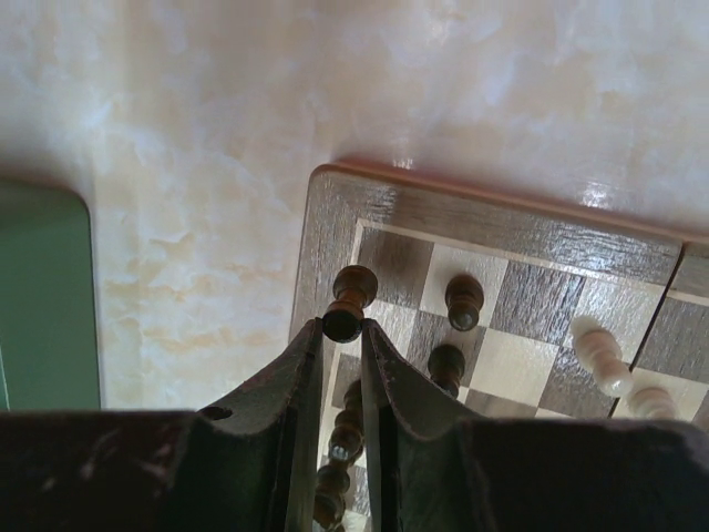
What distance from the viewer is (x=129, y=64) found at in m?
0.211

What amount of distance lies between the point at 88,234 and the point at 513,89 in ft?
0.759

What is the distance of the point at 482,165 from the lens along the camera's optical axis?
187 millimetres

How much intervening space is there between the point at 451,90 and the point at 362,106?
3.9 centimetres

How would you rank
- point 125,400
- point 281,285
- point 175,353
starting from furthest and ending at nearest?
point 125,400 > point 175,353 > point 281,285

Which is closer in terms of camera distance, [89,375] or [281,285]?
[281,285]

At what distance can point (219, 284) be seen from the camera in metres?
0.236

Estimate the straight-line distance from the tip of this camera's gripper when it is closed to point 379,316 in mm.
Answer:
46

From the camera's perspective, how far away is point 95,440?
0.107 ft

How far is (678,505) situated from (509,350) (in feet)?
0.519

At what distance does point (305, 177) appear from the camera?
207 millimetres

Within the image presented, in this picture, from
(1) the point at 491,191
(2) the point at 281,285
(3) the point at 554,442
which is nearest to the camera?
(3) the point at 554,442

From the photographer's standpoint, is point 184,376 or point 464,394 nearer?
point 464,394

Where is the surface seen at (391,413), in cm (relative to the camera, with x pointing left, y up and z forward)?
(-0.6, -2.4, 7.3)

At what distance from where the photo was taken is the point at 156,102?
214 millimetres

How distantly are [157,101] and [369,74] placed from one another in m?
0.107

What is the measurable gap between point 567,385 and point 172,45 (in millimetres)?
235

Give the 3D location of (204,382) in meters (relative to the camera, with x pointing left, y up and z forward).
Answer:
(0.090, -0.068, 0.259)

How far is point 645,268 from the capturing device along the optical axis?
160 mm

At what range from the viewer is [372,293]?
6.48 inches

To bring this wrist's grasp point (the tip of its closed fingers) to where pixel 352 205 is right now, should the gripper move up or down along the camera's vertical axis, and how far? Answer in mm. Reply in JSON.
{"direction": "up", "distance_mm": 47}

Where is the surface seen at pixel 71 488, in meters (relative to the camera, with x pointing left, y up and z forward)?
(0.020, -0.016, 0.031)

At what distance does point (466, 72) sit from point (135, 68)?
158 millimetres

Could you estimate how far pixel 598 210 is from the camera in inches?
7.15

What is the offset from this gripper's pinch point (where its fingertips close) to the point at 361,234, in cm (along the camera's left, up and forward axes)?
(-0.7, 3.5, 3.4)

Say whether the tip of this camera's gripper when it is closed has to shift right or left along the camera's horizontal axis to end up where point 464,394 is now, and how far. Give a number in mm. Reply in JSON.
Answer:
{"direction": "right", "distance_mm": 53}

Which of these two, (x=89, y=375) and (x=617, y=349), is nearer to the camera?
(x=617, y=349)
